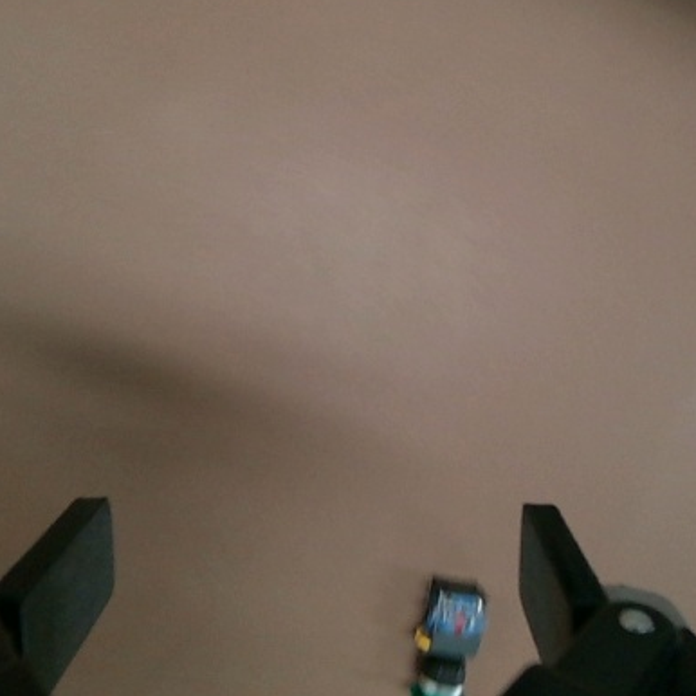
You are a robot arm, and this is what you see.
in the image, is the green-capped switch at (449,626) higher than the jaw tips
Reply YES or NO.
NO.

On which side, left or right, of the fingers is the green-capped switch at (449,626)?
Right.

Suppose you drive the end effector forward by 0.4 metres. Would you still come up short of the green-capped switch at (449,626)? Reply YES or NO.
NO.

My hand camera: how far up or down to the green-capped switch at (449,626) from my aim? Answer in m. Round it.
Down 0.20 metres.

